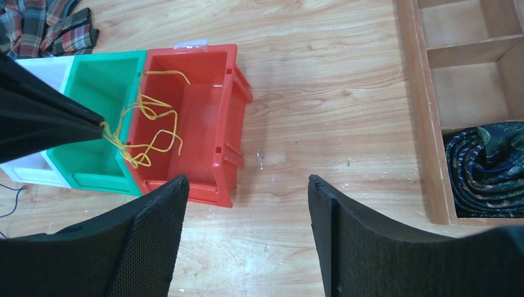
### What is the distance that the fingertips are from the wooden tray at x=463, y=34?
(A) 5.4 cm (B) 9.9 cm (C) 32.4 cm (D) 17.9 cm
C

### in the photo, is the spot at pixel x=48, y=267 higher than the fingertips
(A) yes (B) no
B

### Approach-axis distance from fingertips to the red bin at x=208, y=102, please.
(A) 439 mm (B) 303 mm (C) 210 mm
C

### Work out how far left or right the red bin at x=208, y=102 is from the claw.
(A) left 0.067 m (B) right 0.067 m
A

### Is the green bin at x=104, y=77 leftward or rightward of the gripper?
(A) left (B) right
A

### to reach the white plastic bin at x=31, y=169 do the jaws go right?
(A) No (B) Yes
A

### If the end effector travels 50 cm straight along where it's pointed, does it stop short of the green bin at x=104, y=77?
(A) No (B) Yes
A

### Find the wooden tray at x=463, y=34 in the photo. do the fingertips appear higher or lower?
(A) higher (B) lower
B

